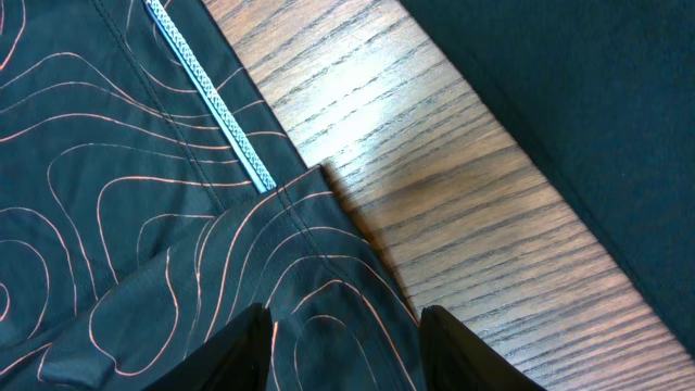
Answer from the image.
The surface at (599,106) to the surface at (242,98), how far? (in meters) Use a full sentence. The actual distance between the surface at (599,106) and the surface at (242,98) is close to 0.133 meters.
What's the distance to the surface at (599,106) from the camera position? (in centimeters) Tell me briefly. The surface at (599,106) sits 12.3 centimeters from the camera.
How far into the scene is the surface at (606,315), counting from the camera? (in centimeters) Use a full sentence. In camera coordinates, the surface at (606,315) has a depth of 13.5 centimeters.
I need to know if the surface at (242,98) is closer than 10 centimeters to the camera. No
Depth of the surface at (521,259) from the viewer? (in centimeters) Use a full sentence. In camera coordinates, the surface at (521,259) has a depth of 13.7 centimeters.
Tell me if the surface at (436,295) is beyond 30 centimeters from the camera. No
